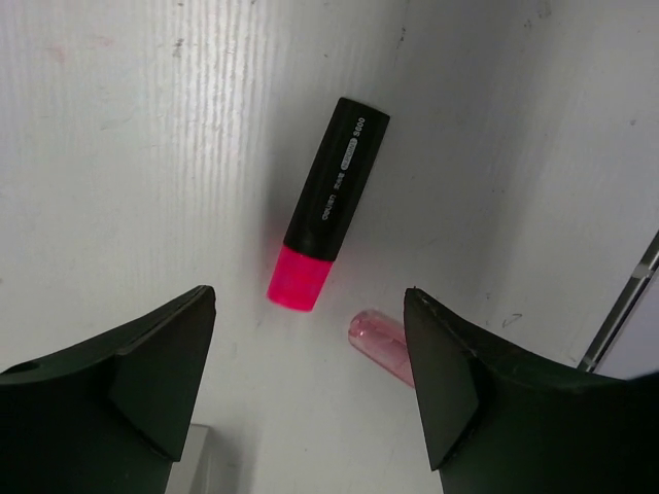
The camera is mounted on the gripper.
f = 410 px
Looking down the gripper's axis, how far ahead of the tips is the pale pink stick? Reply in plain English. About 2.4 cm along the axis.
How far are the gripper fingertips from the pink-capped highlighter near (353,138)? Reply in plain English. It's 7.2 cm.
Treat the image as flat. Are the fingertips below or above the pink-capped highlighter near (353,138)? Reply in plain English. In the image, the fingertips are below the pink-capped highlighter near (353,138).
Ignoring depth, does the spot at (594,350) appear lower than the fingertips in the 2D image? Yes.
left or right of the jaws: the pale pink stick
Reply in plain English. Hmm, right.
